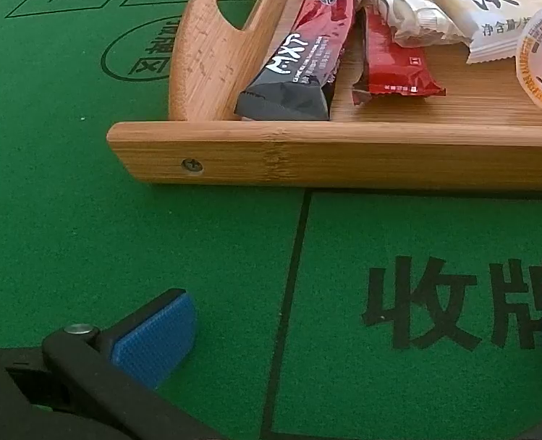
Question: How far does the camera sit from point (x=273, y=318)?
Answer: I'd estimate 165 millimetres.

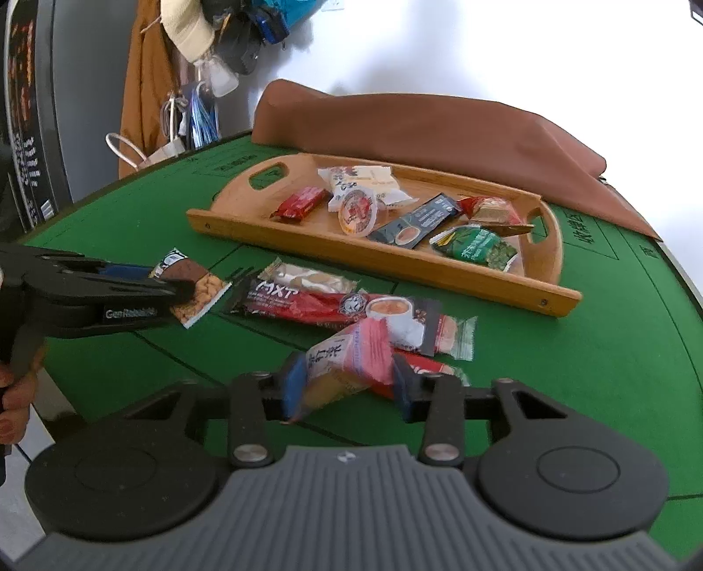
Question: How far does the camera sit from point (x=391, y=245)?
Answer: I'd estimate 260 millimetres.

